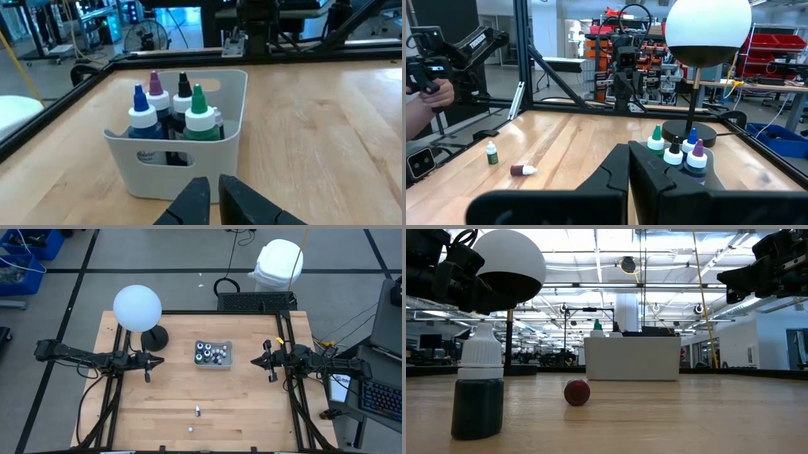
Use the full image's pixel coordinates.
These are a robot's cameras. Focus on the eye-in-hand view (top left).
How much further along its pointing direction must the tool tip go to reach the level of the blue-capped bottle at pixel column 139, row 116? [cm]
16.8

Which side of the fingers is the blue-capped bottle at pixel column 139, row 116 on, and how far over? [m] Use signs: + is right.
-0.053

